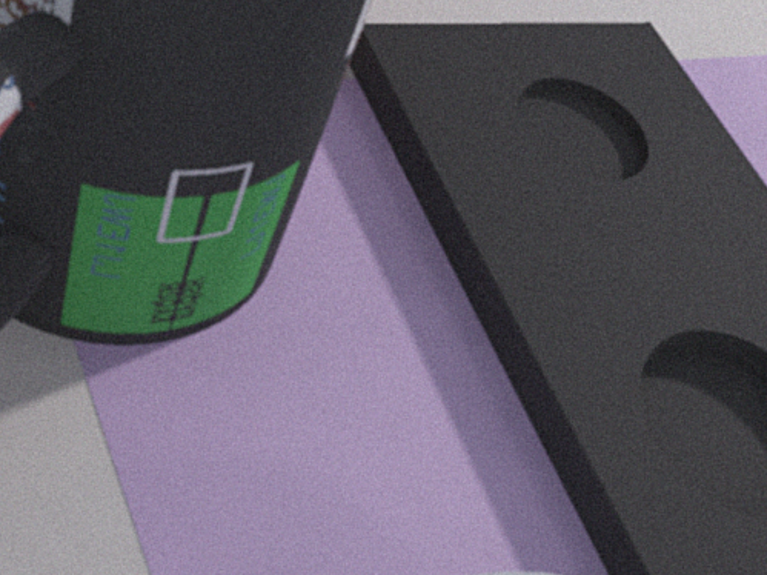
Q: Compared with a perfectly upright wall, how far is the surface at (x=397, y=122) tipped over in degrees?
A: Approx. 1 deg.
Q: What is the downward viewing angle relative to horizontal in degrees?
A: Approx. 47 deg.
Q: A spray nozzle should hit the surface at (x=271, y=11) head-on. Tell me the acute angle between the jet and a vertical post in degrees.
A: Approx. 90 deg.
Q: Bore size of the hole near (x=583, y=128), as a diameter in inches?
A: Approx. 1.5 in.
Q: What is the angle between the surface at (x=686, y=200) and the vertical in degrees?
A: Approx. 90 deg.
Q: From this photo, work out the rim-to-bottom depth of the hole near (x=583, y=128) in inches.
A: Approx. 0.2 in.
